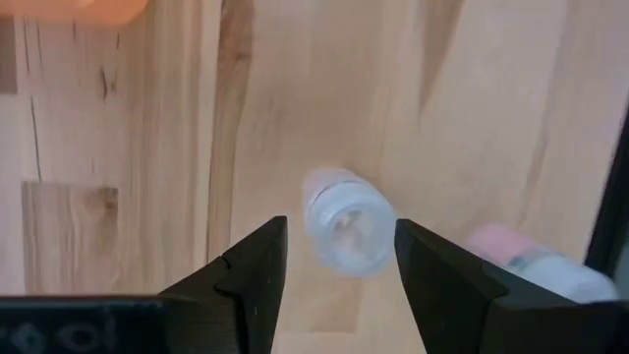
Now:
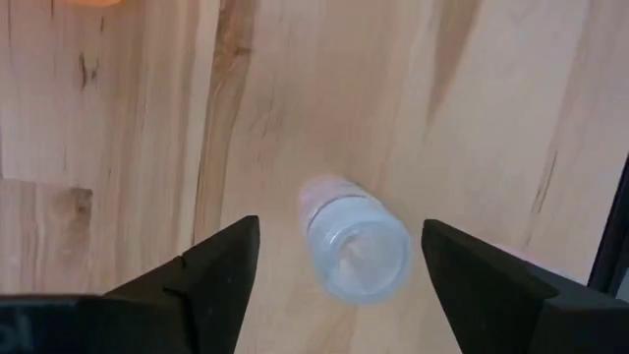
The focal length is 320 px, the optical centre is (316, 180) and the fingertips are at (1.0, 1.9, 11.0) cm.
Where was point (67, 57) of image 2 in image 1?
[89, 72]
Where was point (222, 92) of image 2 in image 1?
[227, 96]
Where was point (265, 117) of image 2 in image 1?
[267, 116]
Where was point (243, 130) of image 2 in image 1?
[247, 130]
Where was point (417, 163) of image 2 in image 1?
[410, 151]
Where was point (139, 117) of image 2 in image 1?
[154, 123]
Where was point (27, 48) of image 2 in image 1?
[55, 66]
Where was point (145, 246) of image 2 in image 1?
[166, 236]
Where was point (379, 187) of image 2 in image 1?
[376, 174]
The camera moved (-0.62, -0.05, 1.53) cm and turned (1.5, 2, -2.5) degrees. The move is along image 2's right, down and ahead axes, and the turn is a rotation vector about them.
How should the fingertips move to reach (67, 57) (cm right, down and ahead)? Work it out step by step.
Match in image 1: (89, 72)
Lens distortion: small
With the camera's turn undone = (89, 72) rotated by (-1.5, -2, 2.5) degrees = (79, 68)
Parallax in x = 79 − 67 = 12 px
Pixels from centre = 79 − 316 = -237 px
Depth = (focal length × move right − pixels from centre × move ahead) / parallax = (320 × (-0.62) − (-237) × 1.53) / 12 = (-198.4 − (-362.61)) / 12 = 164.21 / 12 = 13.7 cm
Right of the camera ≈ -10.8 cm
Down from the camera ≈ -5.4 cm
Offset = (right, down, depth) − fingertips = (-10.8, -5.4, 13.7) − (1.0, 1.9, 11.0) = (-11.8, -7.3, 2.7) cm
Between the fingers? no
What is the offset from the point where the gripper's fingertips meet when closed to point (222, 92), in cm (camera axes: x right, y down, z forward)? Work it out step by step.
Match in image 1: (227, 96)
Lens distortion: small
With the camera's turn undone = (227, 96) rotated by (-1.5, -2, 2.5) degrees = (219, 100)
Parallax in y = 100 − 92 = 8 px, too small to triangulate
Estimated depth ≈ 15.5 cm
Right of the camera = (x − centre x) × depth / focal length = (222 − 316) × 15.5 / 320 = -4.6 cm
Down from the camera = (y − centre y) × depth / focal length = (92 − 180) × 15.5 / 320 = -4.3 cm
Offset = (right, down, depth) − fingertips = (-4.6, -4.3, 15.5) − (1.0, 1.9, 11.0) = (-5.6, -6.2, 4.5) cm
Between the fingers? no
